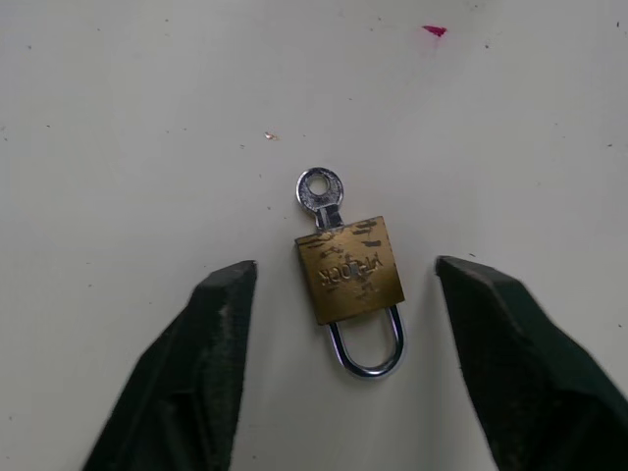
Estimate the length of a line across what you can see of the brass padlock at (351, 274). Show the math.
Physical size ≈ 6.0 cm
Edges: (323, 168), (378, 376)
Size in pixels = √((378 - 323)² + (376 - 168)²) = 215 px
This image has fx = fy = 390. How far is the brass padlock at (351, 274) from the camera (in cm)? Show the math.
Distance = focal length · physical size / size in pixels = 390 · 6.0 / 215 = 10.9 cm
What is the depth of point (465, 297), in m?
0.086
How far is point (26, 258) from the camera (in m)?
0.103
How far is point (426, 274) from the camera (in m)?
0.111
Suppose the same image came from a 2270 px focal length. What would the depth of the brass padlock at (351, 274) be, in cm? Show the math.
Distance = focal length · physical size / size in pixels = 2270 · 6.0 / 215 = 63.3 cm
